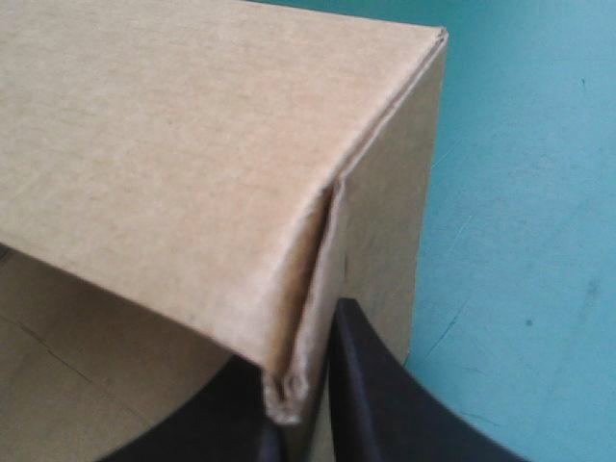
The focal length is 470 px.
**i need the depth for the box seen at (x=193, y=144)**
99 mm

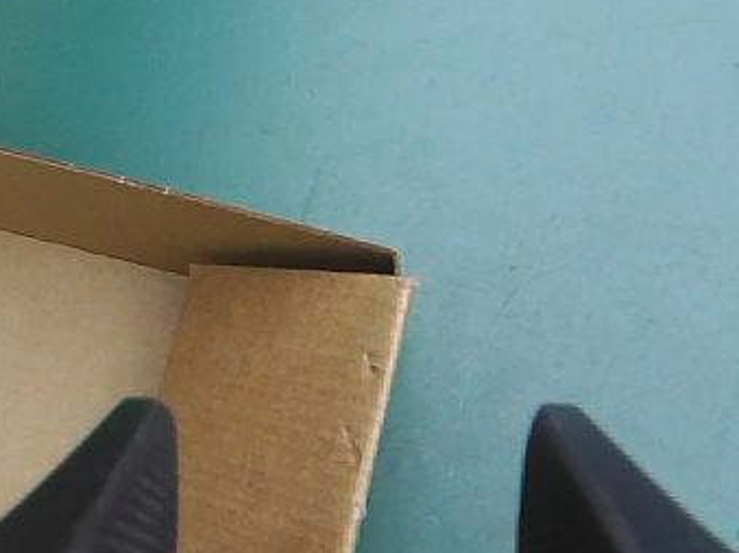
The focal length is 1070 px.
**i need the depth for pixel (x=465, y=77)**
404 mm

